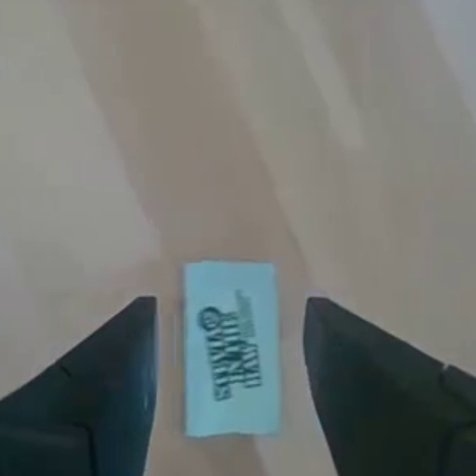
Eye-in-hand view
Q: Give the pixel coordinates of a single white packet.
A: (233, 349)
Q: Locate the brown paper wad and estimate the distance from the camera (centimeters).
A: can't see any brown paper wad
